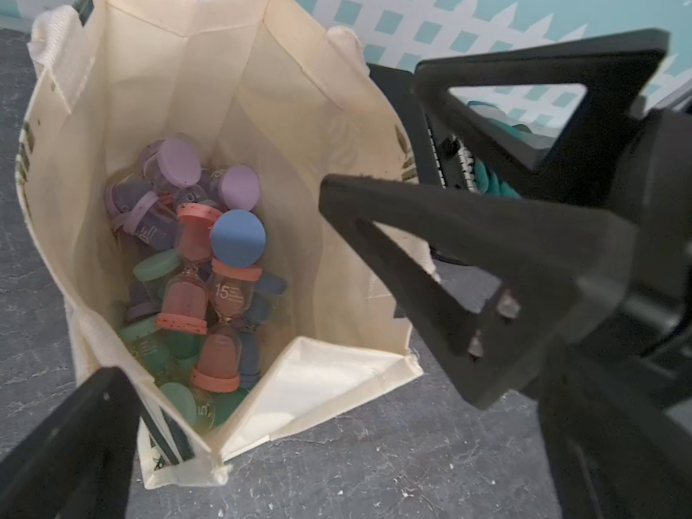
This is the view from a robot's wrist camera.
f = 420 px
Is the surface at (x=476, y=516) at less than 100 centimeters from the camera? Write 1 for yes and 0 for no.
1
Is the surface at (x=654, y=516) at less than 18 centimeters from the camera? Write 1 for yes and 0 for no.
1
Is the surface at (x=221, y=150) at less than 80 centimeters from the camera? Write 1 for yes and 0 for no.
1
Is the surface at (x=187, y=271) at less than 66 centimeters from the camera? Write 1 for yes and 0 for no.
1
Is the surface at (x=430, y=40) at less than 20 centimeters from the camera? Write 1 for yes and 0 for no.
0
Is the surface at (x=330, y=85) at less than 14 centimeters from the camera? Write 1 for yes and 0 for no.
0
